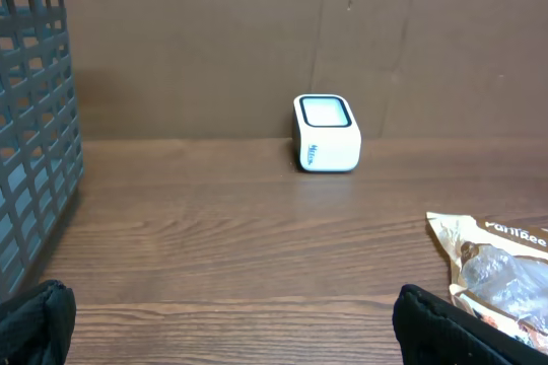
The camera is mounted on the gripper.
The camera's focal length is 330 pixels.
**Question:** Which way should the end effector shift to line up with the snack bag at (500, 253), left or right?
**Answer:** Right

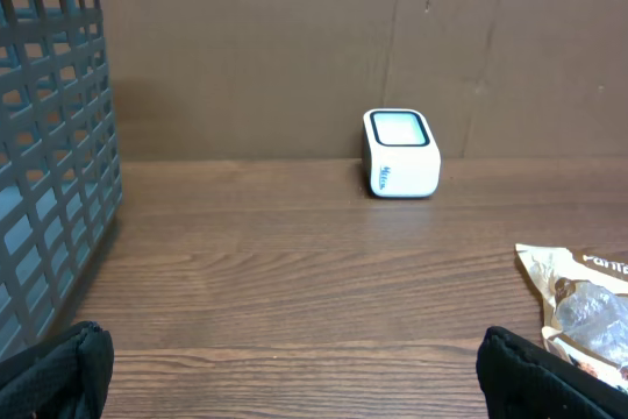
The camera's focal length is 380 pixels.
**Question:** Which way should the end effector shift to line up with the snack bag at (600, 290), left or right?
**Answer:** Right

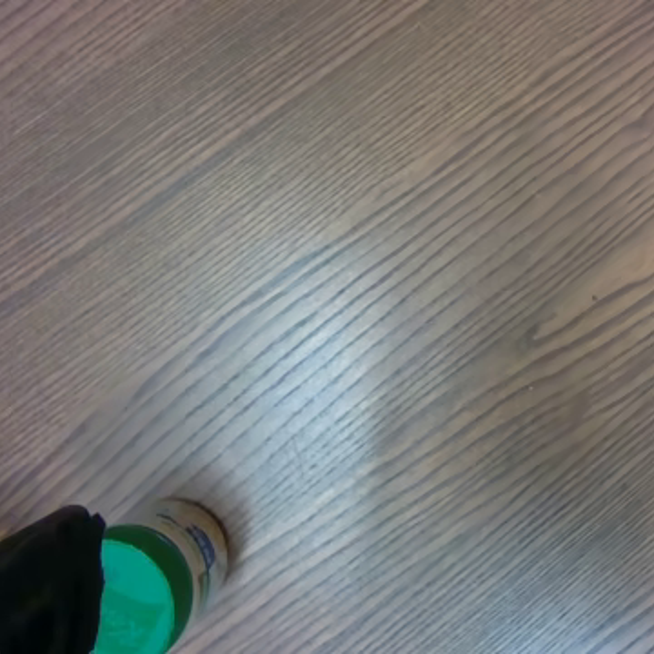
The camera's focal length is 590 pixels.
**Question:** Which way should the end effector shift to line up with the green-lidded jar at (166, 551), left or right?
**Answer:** Left

